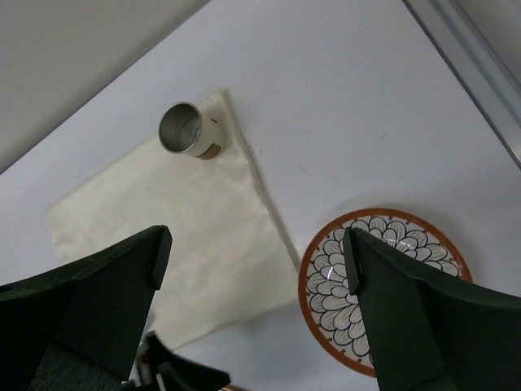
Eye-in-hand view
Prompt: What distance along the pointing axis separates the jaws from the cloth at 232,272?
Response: 0.147 metres

